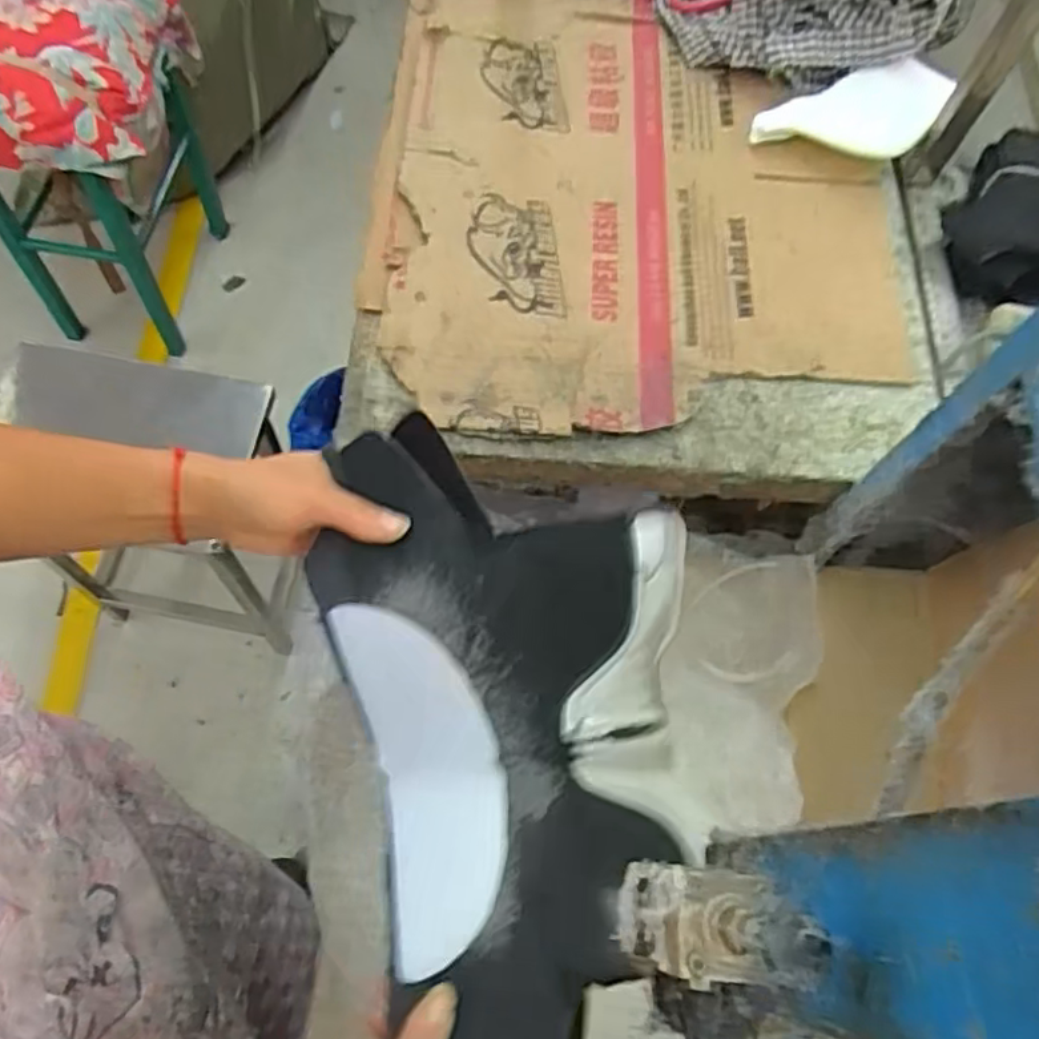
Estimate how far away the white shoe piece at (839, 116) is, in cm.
81.5
